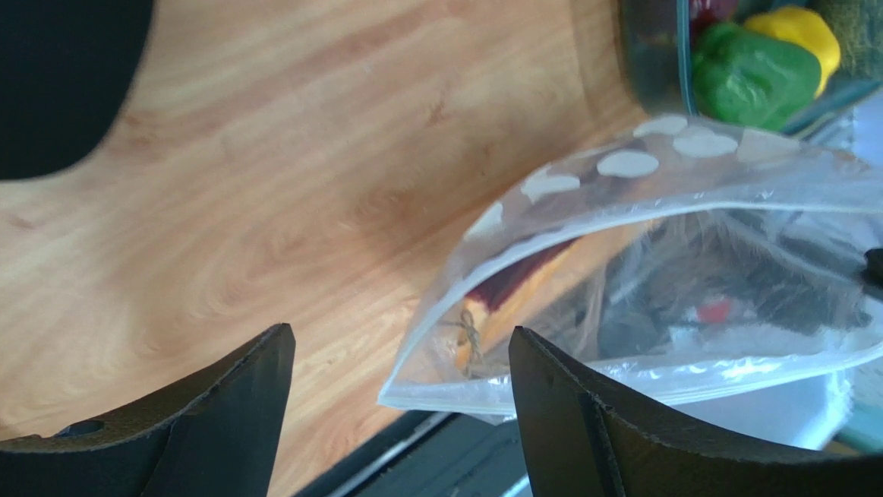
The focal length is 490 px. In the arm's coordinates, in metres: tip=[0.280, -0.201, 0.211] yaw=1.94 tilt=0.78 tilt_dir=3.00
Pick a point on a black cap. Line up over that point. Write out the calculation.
Black cap: at (23, 63)
Where the gripper would land: (270, 247)
Error right in the picture ≈ -0.114 m
Error up in the picture ≈ 0.097 m
Picture right, in the arm's axes = (cos(yaw), sin(yaw)) = (cos(1.94), sin(1.94)) = (-0.361, 0.933)
Picture up, in the arm's axes = (-sin(yaw), cos(yaw)) = (-0.933, -0.361)
Move = error right × picture right + error up × picture up = -0.114 × (-0.361, 0.933) + 0.097 × (-0.933, -0.361) = (-0.049, -0.141) m
New position = tip + move = (0.280, -0.201) + (-0.049, -0.141) = (0.231, -0.342) m
Distance to move = √((-0.049)² + (-0.141)²) = 0.149 m
Lined up before moving (within 0.02 m)? 0.149 ≥ 0.02, so no
